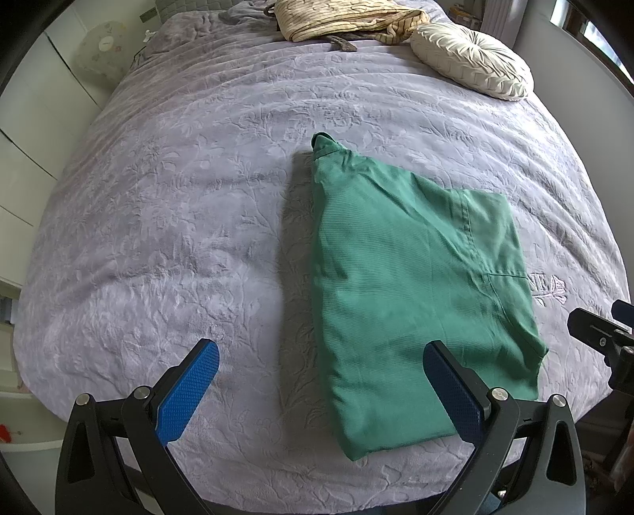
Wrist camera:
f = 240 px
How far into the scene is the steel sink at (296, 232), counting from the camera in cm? not in frame
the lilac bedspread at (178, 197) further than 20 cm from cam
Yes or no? yes
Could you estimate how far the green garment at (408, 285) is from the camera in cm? 23.3
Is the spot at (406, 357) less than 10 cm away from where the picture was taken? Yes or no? no
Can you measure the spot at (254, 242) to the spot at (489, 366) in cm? 32.9
